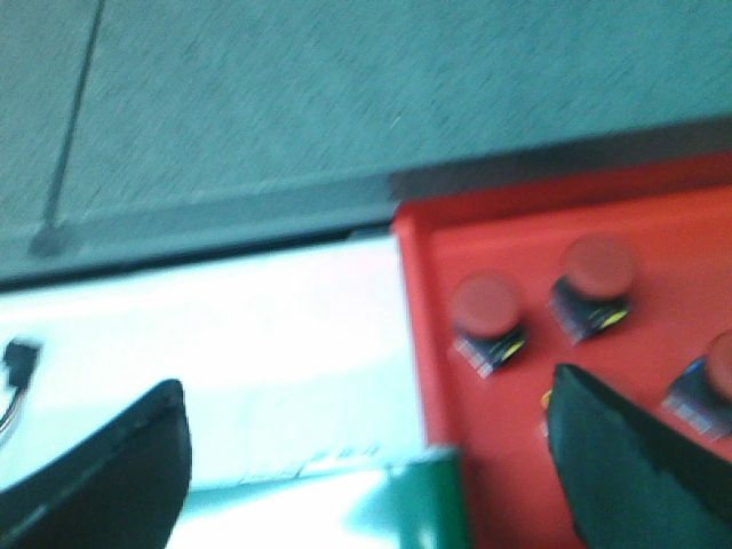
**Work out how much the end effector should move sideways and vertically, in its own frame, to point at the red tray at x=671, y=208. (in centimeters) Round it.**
21cm to the right / 3cm down

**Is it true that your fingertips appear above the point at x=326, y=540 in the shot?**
yes

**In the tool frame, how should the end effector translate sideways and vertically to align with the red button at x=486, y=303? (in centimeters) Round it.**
6cm to the right / 6cm down

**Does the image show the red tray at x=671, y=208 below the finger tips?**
no

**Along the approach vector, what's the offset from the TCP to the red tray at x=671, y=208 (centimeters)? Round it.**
28cm

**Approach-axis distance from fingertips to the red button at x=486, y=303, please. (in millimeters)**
176mm

